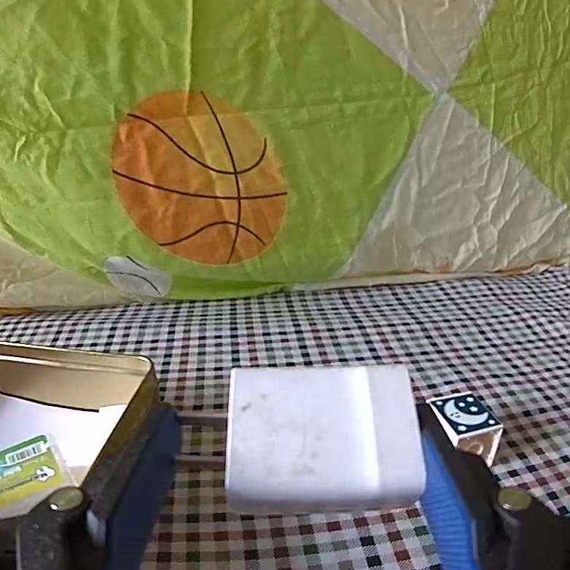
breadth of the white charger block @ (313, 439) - 4.6cm
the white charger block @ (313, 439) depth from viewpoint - 10.1cm
